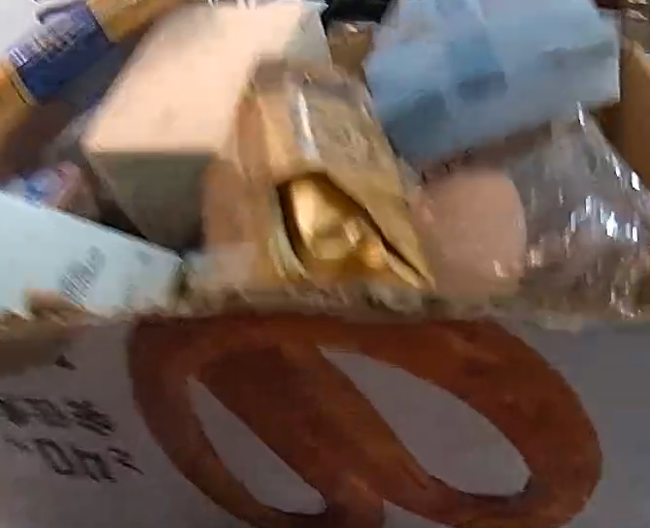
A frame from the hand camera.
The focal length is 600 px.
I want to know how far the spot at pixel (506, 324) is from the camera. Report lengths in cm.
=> The camera is 6.1 cm from the spot at pixel (506, 324).
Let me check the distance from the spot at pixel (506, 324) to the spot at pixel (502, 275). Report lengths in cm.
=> ~3.0 cm
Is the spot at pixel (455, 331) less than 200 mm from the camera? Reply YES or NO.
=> YES
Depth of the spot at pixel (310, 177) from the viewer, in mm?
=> About 79 mm.
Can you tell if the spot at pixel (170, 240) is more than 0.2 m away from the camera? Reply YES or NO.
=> NO
